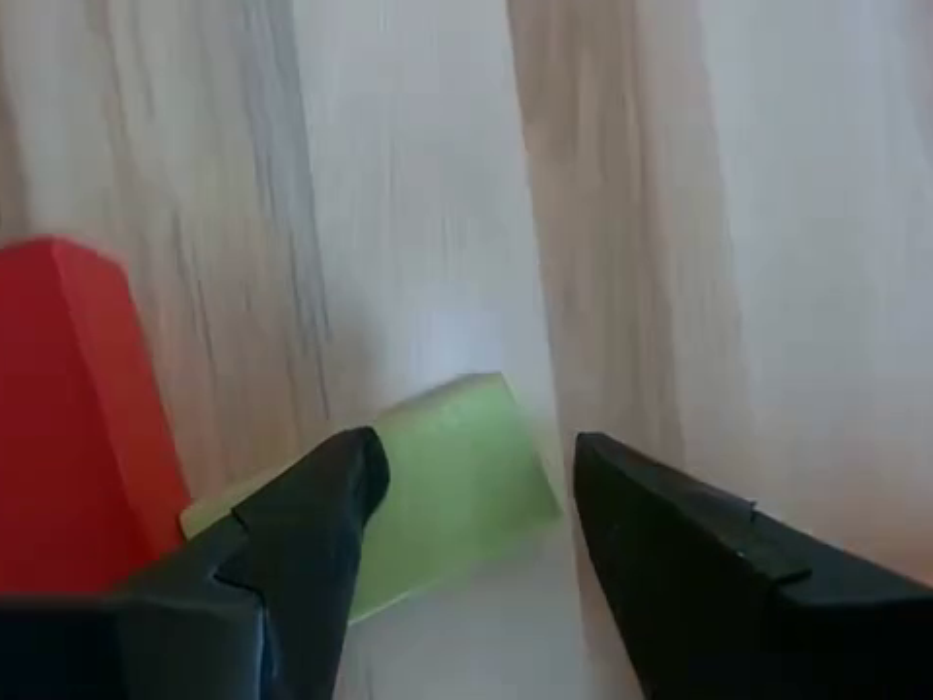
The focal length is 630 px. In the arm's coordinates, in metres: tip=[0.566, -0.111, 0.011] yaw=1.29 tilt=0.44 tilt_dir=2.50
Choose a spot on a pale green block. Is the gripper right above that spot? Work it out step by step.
Pale green block: at (471, 496)
Where the gripper would land: (476, 459)
Gap right in the picture ~ -0.001 m
Gap up in the picture ~ -0.006 m
Picture right, in the arm's axes = (cos(yaw), sin(yaw)) = (cos(1.29), sin(1.29)) = (0.277, 0.961)
Picture up, in the arm's axes = (-sin(yaw), cos(yaw)) = (-0.961, 0.277)
Move = gap right * picture right + gap up * picture up = -0.001 * (0.277, 0.961) + (-0.006) * (-0.961, 0.277) = (0.005, -0.003) m
Target = tip + move = (0.566, -0.111) + (0.005, -0.003) = (0.571, -0.114) m
Distance to move = sqrt(0.005**2 + (-0.003)**2) = 0.006 m
Lined up (within 0.02 m)? 0.006 < 0.02, so yes
